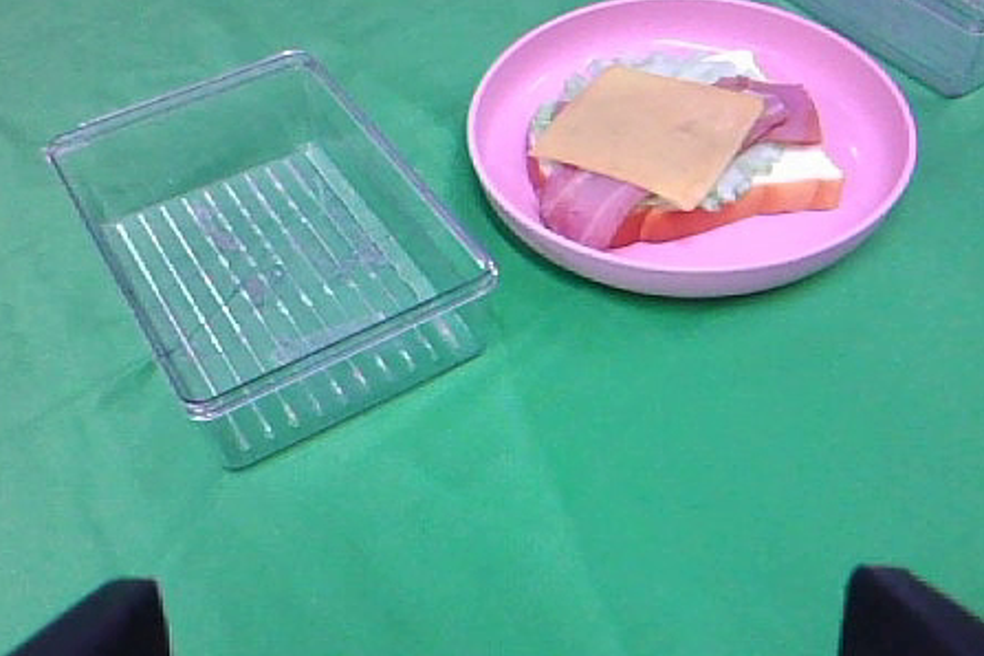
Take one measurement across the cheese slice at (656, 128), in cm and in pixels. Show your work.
Actual span: about 8.5 cm
Edge pixels: (573, 99), (732, 156)
Apparent span = sqrt((732 - 573)^2 + (156 - 99)^2) = 169 px
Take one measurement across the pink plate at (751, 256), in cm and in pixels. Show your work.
Actual span: about 20.7 cm
Edge pixels: (469, 145), (914, 145)
Apparent span = 914 - 469 = 445 px
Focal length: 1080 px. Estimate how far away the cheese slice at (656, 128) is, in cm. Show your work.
Depth = focal length * actual span / apparent span = 1080 * 8.5 / 169 = 54.3 cm
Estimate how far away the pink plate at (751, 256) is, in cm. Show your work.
Depth = focal length * actual span / apparent span = 1080 * 20.7 / 445 = 50.2 cm
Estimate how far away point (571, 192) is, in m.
0.499
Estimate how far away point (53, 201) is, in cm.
54.6
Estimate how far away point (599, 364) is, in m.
0.465
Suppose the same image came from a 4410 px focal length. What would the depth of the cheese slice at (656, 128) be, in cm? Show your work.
Depth = focal length * actual span / apparent span = 4410 * 8.5 / 169 = 221.8 cm
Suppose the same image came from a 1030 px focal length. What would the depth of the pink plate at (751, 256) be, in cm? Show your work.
Depth = focal length * actual span / apparent span = 1030 * 20.7 / 445 = 47.9 cm
